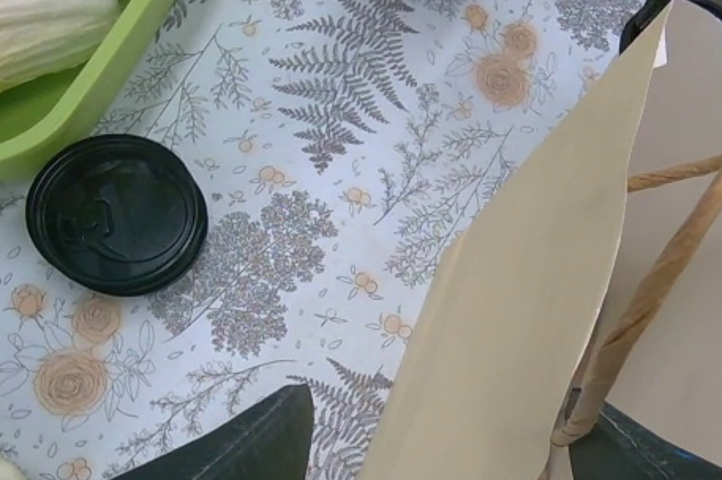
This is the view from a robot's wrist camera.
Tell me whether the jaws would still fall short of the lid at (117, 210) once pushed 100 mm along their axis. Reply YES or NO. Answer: YES
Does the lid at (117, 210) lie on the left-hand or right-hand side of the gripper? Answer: Left
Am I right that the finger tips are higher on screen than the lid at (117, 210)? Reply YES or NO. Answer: NO
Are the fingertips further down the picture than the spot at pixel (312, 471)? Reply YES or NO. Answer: NO
